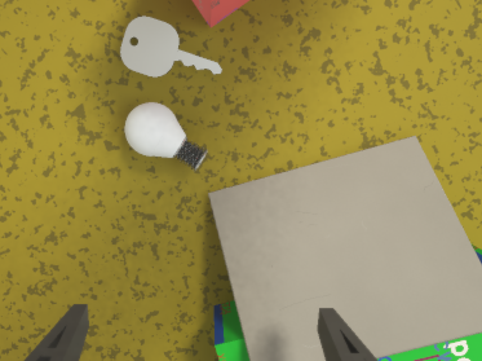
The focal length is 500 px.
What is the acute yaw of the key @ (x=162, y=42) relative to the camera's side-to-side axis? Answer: 19°
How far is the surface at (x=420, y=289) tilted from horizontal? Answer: 37°
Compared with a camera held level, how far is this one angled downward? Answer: 80°
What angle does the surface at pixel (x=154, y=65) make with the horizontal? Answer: 0°
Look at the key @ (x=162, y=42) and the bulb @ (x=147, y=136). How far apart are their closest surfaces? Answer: 13 millimeters
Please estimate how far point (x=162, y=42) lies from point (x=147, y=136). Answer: 46 millimeters
